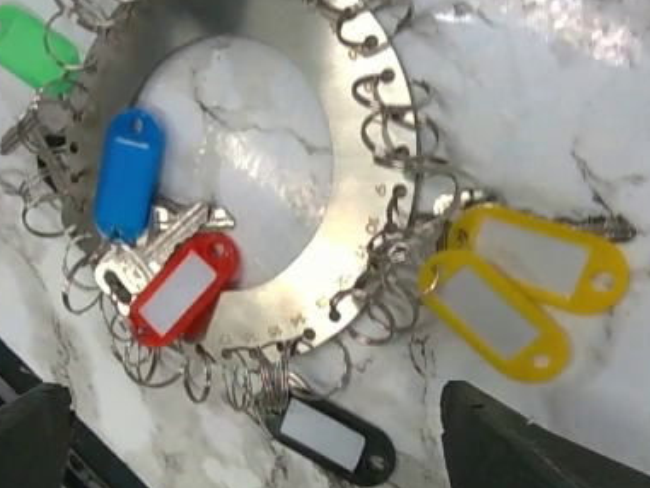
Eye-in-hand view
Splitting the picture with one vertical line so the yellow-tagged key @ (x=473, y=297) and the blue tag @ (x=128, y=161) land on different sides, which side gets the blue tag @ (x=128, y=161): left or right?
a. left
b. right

a. left

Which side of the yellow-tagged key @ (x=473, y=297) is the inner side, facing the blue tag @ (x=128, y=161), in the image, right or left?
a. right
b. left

b. left

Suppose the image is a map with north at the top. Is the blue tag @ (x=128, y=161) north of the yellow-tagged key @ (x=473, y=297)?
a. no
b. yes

b. yes

